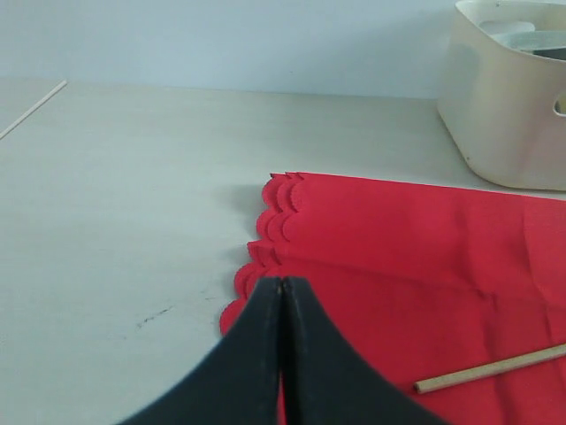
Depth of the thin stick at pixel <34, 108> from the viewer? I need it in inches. 25 in
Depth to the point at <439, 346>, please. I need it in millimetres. 301 mm
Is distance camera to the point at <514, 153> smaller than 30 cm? no
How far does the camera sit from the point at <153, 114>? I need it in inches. 24 in
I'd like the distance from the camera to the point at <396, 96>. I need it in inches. 26 in
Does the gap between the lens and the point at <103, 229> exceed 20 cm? yes
